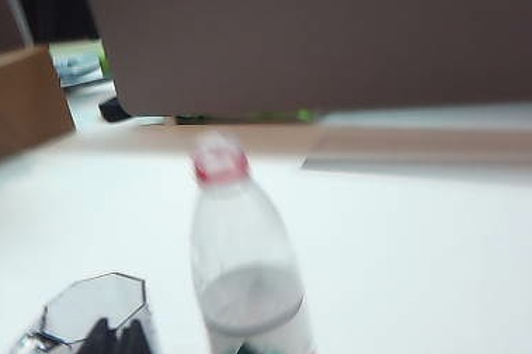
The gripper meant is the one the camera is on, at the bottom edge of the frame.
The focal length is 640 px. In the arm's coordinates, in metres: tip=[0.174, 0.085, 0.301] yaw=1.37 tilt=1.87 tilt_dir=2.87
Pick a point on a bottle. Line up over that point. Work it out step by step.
Bottle: at (256, 312)
Where the gripper would land: below the image
Offset right in the image ≈ 0.013 m
Offset up in the image ≈ 0.237 m
Image right, in the arm's axes = (cos(yaw), sin(yaw)) = (cos(1.37), sin(1.37)) = (0.199, 0.980)
Image up, in the arm's axes = (-sin(yaw), cos(yaw)) = (-0.980, 0.199)
Move = offset right × image right + offset up × image up = 0.013 × (0.199, 0.980) + 0.237 × (-0.980, 0.199) = (-0.230, 0.060) m
Target = tip + move = (0.174, 0.085) + (-0.230, 0.060) = (-0.056, 0.145) m
Length of the move = √((-0.230)² + 0.060²) = 0.238 m
Lined up to begin with (within 0.02 m)? 0.238 ≥ 0.02, so no
